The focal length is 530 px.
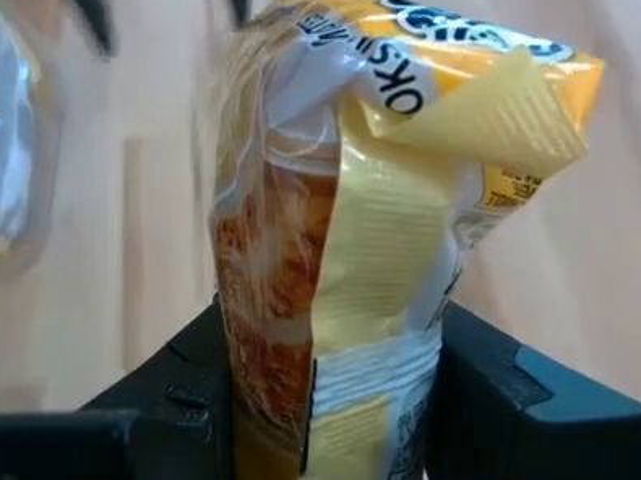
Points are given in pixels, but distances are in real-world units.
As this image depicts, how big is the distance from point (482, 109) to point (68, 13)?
0.36 metres

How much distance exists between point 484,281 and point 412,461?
0.18 meters

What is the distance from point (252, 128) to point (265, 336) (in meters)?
0.03

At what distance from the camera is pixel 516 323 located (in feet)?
0.81

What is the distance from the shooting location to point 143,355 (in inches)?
10.46

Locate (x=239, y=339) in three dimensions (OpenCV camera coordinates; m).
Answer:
(-0.011, 0.014, 0.072)

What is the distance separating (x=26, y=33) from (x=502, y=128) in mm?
377

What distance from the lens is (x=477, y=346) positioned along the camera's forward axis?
0.257 ft

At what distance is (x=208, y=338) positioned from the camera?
0.08 meters

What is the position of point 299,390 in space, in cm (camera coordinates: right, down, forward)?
(-0.3, 1.9, 6.8)

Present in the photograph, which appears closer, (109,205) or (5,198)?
(5,198)

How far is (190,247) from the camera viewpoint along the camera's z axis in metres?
0.28

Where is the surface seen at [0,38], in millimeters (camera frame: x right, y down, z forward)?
(-164, -104, 256)

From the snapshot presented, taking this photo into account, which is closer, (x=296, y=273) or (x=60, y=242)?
(x=296, y=273)

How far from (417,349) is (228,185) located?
3.4 centimetres

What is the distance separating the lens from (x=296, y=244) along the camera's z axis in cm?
6.3

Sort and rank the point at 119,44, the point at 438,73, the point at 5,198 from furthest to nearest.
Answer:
the point at 119,44 → the point at 5,198 → the point at 438,73

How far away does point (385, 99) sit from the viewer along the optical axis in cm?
5.9

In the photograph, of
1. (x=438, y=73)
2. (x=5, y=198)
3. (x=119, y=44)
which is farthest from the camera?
(x=119, y=44)

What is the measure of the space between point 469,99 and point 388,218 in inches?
0.64

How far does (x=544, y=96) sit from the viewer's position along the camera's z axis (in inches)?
2.45

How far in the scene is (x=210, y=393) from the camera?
62 mm

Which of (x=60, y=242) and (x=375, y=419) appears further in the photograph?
(x=60, y=242)
